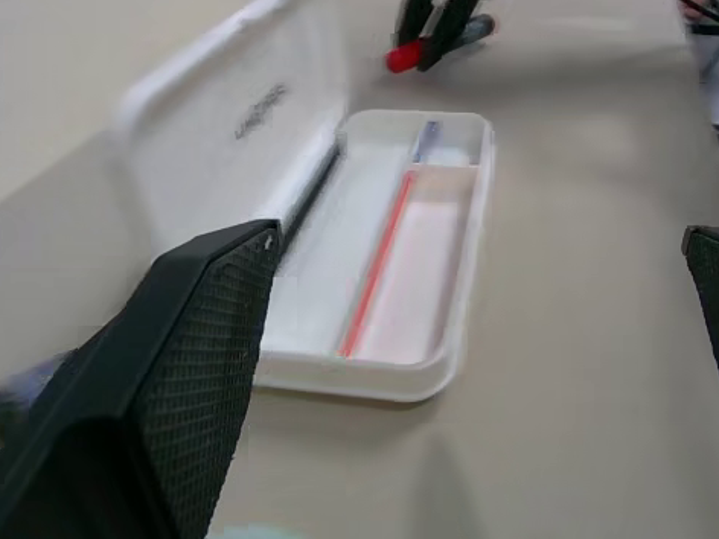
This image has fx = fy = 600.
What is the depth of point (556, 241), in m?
0.265
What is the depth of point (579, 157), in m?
0.329
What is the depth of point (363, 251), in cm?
25.9
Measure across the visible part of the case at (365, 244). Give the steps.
Physical size: about 14.6 cm
Edges: (203, 36), (458, 364)
Apparent size = sqrt((458 - 203)^2 + (364 - 36)^2) = 415 px
